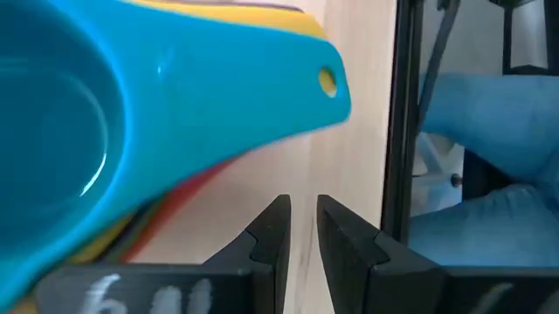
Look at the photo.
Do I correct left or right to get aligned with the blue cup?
Left.
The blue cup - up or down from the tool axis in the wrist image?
Up.
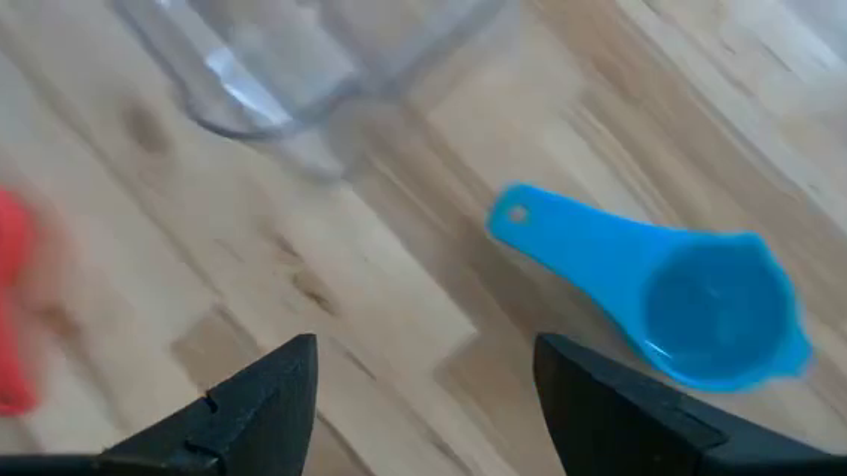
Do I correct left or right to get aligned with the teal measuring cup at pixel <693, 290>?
Right.
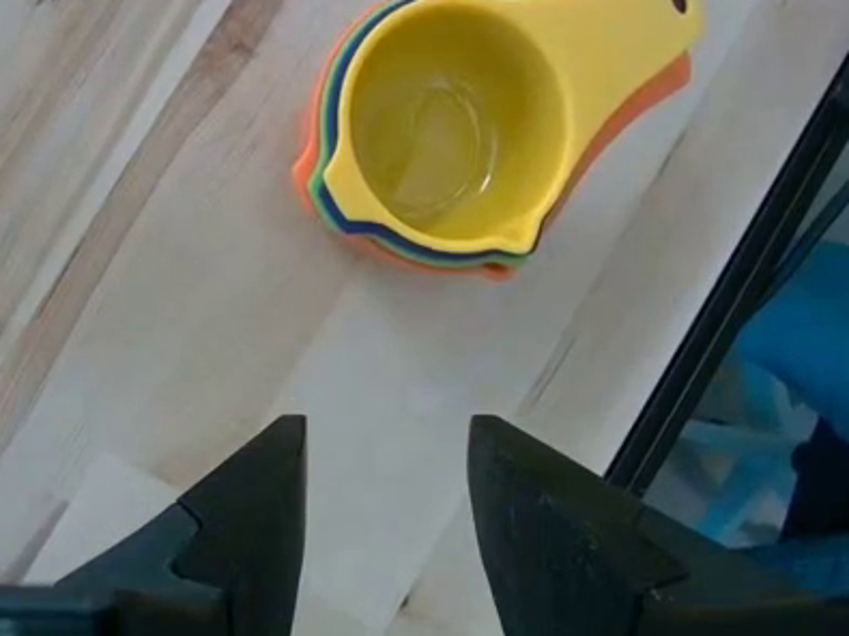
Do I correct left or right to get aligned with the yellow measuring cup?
Right.
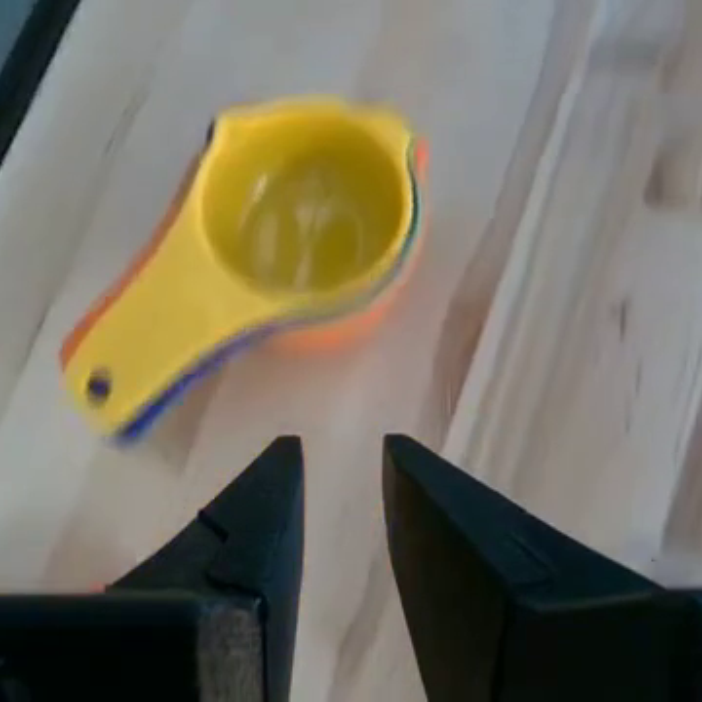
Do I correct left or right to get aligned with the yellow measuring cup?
Left.
